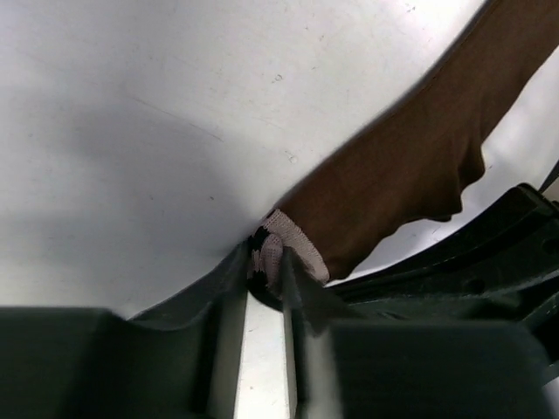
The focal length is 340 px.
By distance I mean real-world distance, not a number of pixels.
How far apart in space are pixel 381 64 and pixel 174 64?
83 millimetres

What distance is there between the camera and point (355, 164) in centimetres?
15.5

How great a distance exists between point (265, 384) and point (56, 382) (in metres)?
0.242

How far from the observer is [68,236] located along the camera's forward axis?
0.341 feet

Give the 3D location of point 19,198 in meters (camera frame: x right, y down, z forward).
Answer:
(-0.069, -0.004, 0.091)

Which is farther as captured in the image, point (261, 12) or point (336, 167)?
point (336, 167)

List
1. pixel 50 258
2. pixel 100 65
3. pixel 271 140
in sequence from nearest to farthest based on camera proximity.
pixel 100 65 < pixel 50 258 < pixel 271 140

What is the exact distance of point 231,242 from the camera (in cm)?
14.5

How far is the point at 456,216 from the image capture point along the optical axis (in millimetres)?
266

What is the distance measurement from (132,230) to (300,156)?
2.71 inches

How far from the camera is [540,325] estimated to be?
0.153 m

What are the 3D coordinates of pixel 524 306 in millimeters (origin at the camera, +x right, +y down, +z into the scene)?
(107, 41, 147)

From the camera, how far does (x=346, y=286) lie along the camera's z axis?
0.177 metres

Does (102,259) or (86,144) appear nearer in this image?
(86,144)

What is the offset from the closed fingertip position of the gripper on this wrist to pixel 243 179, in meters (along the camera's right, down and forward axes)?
(-0.007, -0.030, -0.020)

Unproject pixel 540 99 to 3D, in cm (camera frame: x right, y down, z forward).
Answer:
(18.0, -7.7, 23.2)

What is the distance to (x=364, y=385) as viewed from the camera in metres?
0.029

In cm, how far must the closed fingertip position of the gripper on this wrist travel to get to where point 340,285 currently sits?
5.4

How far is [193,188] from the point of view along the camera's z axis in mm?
119

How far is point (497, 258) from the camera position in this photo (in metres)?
0.152

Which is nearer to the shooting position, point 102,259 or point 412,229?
point 102,259

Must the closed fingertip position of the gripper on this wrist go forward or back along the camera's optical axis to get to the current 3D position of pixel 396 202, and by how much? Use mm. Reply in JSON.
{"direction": "forward", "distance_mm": 39}

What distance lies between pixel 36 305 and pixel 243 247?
0.072 metres

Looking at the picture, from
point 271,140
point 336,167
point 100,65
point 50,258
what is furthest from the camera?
point 336,167

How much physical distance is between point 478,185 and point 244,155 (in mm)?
211

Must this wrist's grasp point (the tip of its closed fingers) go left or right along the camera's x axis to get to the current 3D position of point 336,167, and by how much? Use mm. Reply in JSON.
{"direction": "right", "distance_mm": 32}

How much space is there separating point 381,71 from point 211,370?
0.125m
